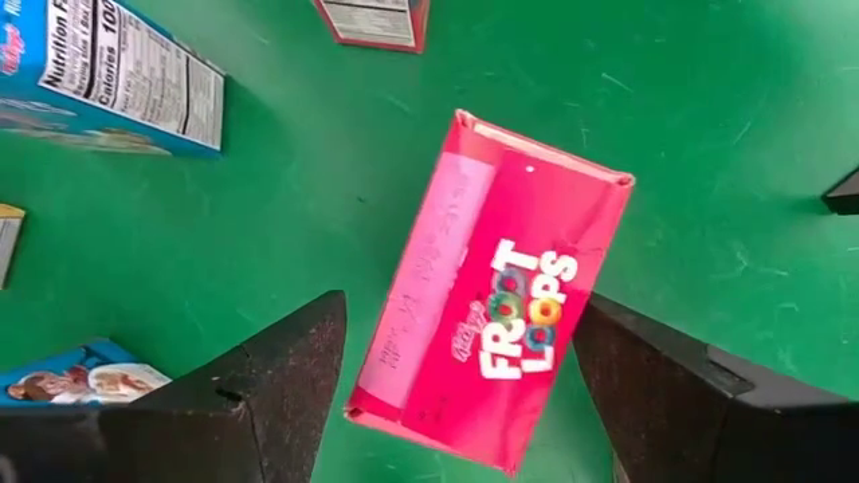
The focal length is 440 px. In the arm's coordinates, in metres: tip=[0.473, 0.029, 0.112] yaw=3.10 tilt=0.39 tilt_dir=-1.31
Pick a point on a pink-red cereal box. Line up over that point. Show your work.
Pink-red cereal box: at (524, 205)
Going straight down, the gripper lands at: (469, 313)
Gap right in the picture ~ 0.011 m
Gap up in the picture ~ 0.025 m
Picture right, in the arm's axes = (cos(yaw), sin(yaw)) = (cos(3.10), sin(3.10)) = (-0.999, 0.042)
Picture up, in the arm's axes = (-sin(yaw), cos(yaw)) = (-0.042, -0.999)
Move = gap right * picture right + gap up * picture up = 0.011 * (-0.999, 0.042) + 0.025 * (-0.042, -0.999) = (-0.012, -0.025) m
Goal = tip + move = (0.473, 0.029) + (-0.012, -0.025) = (0.461, 0.004) m
Distance to move = sqrt((-0.012)**2 + (-0.025)**2) = 0.028 m
Already lined up (within 0.02 m)? 0.028 >= 0.02, so no
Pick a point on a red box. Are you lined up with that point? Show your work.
Red box: at (383, 24)
Going straight down, the gripper lands at: (469, 313)
Gap right in the picture ~ -0.039 m
Gap up in the picture ~ 0.109 m
Picture right, in the arm's axes = (cos(yaw), sin(yaw)) = (cos(3.10), sin(3.10)) = (-0.999, 0.042)
Picture up, in the arm's axes = (-sin(yaw), cos(yaw)) = (-0.042, -0.999)
Move = gap right * picture right + gap up * picture up = -0.039 * (-0.999, 0.042) + 0.109 * (-0.042, -0.999) = (0.034, -0.111) m
Goal = tip + move = (0.473, 0.029) + (0.034, -0.111) = (0.507, -0.082) m
Distance to move = sqrt(0.034**2 + (-0.111)**2) = 0.116 m
Lined up (within 0.02 m)? 0.116 >= 0.02, so no
